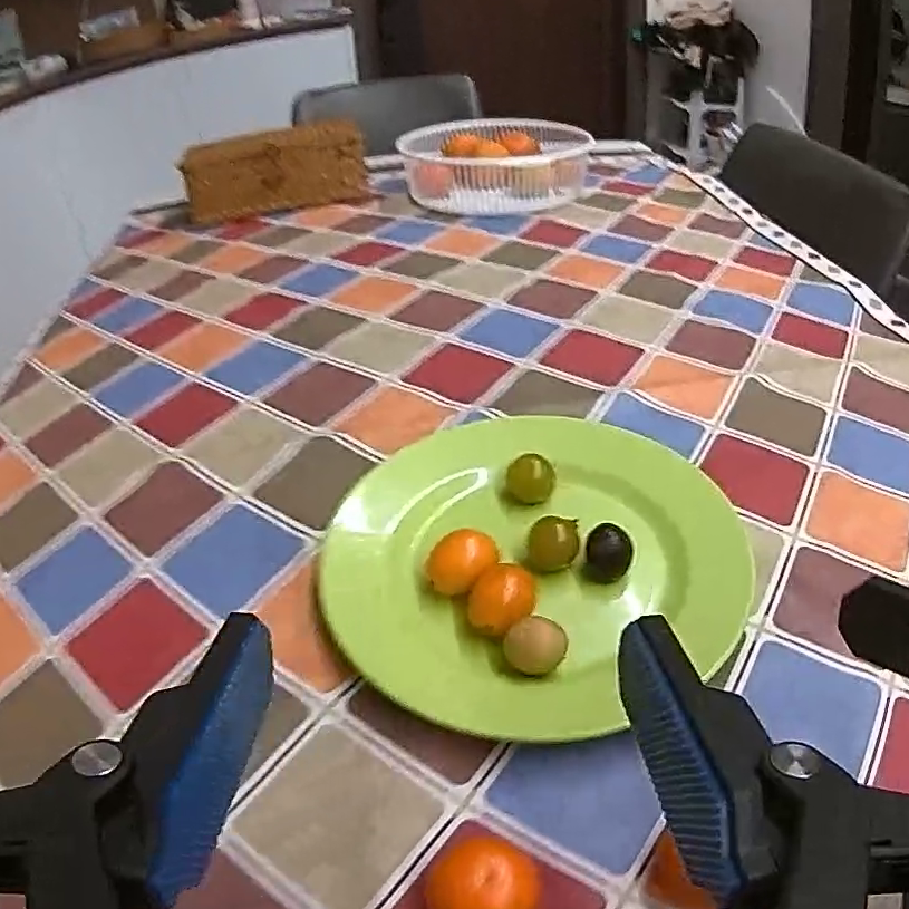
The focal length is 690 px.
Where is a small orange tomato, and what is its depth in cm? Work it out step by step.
Position in the image: (462, 557)
Opposite edges: (431, 586), (485, 535)
Size in the image = sqrt((485 - 431)^2 + (586 - 535)^2) = 74 px
Physical size: about 3.6 cm
Depth = focal length * physical size / size in the image = 690 * 3.6 / 74 = 33.6 cm
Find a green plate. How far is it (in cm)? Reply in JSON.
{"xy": [406, 637], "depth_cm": 30.7}
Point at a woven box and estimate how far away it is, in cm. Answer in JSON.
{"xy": [313, 164], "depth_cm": 84.3}
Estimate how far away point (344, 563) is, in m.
0.338
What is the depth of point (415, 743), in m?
0.275
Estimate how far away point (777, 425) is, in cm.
43.2
